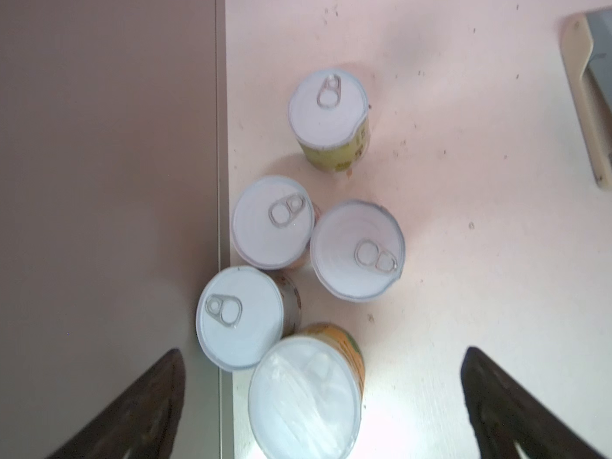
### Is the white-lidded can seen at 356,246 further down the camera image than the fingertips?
No.

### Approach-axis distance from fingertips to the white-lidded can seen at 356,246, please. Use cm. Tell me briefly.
Approx. 12.9cm.

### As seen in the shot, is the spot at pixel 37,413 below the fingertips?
Yes.

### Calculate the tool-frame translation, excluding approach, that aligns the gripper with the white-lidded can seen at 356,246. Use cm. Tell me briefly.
The gripper should go 3.2cm to the right and 5.0cm down.

